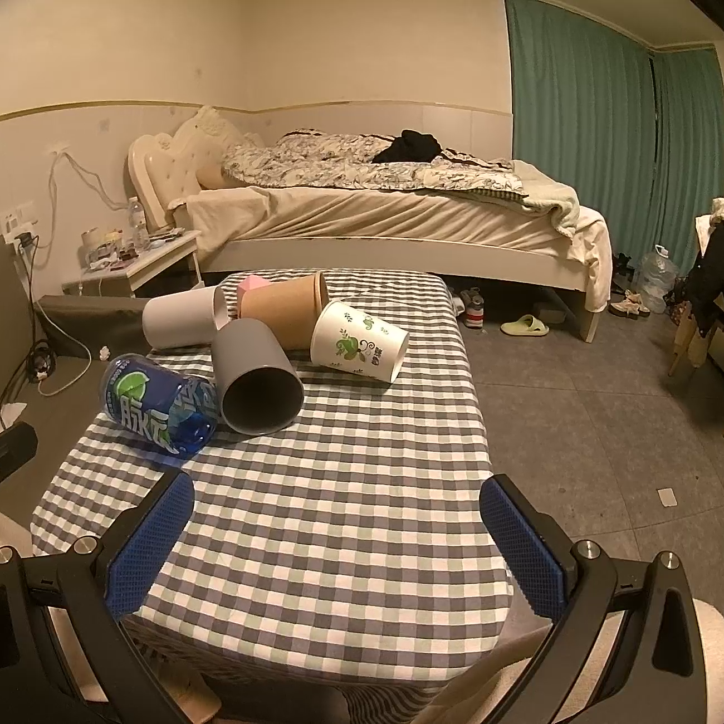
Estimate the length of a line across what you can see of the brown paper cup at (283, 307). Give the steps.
Physical size ≈ 7.6 cm
Edge pixels: (278, 282), (292, 350)
Size in pixels = √((292 - 278)² + (350 - 282)²) = 69 px
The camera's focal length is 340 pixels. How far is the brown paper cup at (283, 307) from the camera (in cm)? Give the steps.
Depth = focal length × physical size / size in pixels = 340 × 7.6 / 69 = 37.4 cm
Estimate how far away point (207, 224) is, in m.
1.33
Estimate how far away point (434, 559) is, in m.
0.20
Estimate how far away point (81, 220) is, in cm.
98.6
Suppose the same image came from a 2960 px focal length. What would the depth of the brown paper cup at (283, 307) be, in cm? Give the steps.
Depth = focal length × physical size / size in pixels = 2960 × 7.6 / 69 = 326.0 cm
